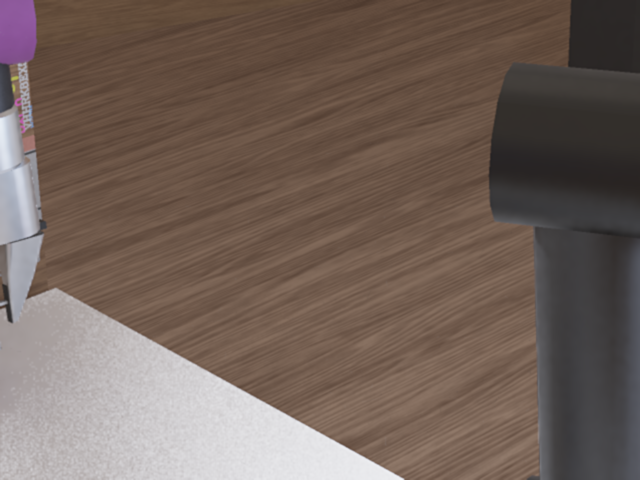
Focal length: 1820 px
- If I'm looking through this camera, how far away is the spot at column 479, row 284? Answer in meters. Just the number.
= 3.40
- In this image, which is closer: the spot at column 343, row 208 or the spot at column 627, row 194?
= spot at column 627, row 194
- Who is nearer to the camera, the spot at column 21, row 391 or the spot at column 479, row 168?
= spot at column 21, row 391
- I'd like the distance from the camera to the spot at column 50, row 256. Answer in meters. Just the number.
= 3.54
